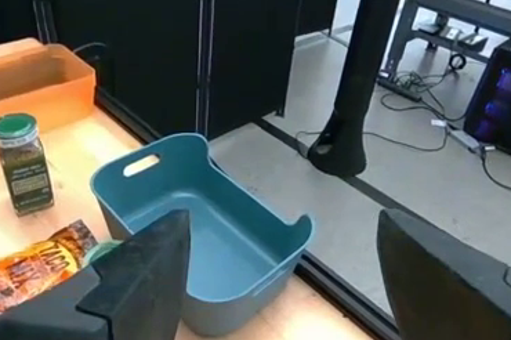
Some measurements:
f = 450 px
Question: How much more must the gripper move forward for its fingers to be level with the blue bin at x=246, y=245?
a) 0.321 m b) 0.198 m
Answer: a) 0.321 m

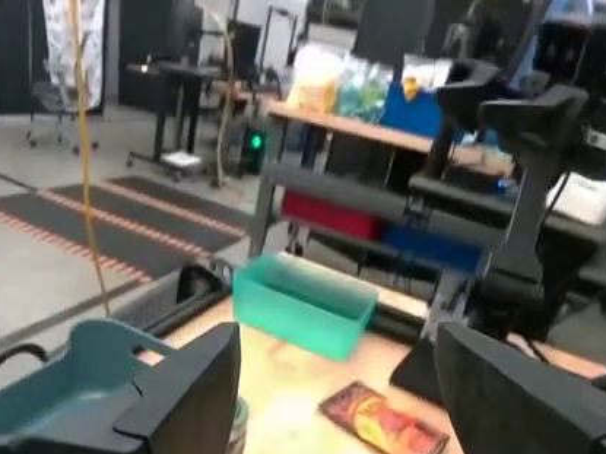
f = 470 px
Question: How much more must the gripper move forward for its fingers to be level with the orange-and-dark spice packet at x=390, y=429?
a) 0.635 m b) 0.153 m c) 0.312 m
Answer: c) 0.312 m

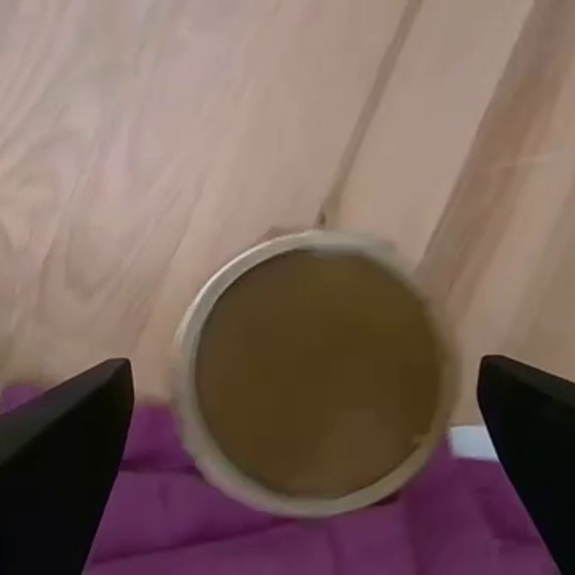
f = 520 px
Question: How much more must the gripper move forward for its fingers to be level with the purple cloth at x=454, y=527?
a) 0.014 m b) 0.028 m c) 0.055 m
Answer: c) 0.055 m

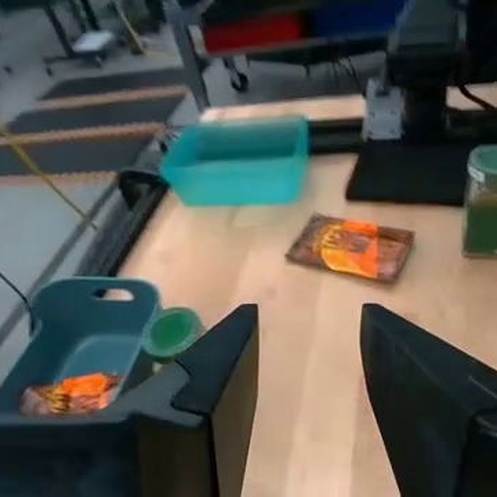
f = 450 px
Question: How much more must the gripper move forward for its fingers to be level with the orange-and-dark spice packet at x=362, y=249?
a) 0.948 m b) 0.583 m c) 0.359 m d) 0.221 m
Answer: c) 0.359 m

